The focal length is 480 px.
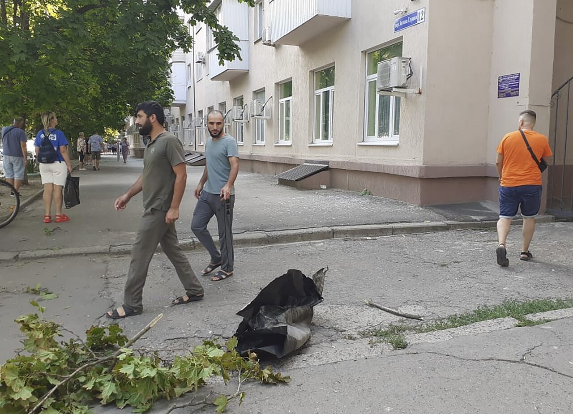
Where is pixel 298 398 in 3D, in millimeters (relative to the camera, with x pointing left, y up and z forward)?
(-71, -1147, 2865)

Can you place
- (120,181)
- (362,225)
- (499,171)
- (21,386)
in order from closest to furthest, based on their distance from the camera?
(21,386) → (499,171) → (362,225) → (120,181)

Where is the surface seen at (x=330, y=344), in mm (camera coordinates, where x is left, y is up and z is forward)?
(-339, -1057, 3682)

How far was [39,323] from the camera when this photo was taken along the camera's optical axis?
3.09 m

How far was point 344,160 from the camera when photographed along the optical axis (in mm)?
12047

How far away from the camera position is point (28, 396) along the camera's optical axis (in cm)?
258

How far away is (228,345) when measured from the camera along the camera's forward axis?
3133 mm

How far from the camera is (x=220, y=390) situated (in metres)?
3.01

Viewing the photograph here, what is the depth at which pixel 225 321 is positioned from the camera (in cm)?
412

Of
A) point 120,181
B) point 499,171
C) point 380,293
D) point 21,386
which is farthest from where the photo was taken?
point 120,181

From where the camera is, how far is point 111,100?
56.2ft

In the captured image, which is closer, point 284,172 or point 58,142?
point 58,142

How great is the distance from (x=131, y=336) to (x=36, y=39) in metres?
5.34

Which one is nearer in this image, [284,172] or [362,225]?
[362,225]

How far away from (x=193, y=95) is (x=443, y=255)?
2567 cm

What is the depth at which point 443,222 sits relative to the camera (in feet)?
26.6

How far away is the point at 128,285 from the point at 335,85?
950 centimetres

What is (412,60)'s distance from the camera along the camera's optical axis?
9.37 metres

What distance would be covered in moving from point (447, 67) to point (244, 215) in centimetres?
478

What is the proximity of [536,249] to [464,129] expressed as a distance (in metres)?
3.48

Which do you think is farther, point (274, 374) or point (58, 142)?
point (58, 142)

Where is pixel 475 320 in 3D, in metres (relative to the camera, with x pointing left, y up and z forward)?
(-1.61, -0.97, 4.08)

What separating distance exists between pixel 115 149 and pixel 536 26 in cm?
5875
